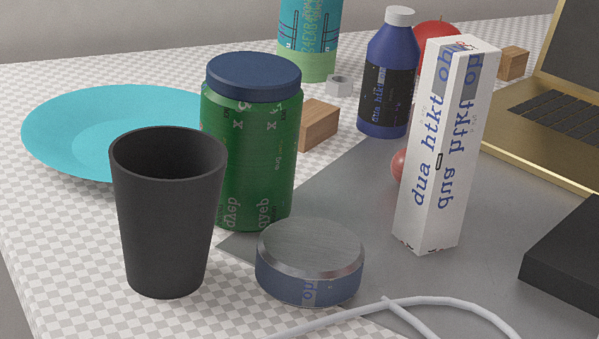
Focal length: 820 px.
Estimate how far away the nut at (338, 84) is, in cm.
101.7
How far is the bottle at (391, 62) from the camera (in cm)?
87.5
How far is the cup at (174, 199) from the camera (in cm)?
62.3
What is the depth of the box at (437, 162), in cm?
68.9
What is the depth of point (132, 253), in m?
0.605
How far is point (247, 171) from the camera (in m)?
0.672
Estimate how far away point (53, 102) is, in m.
0.848
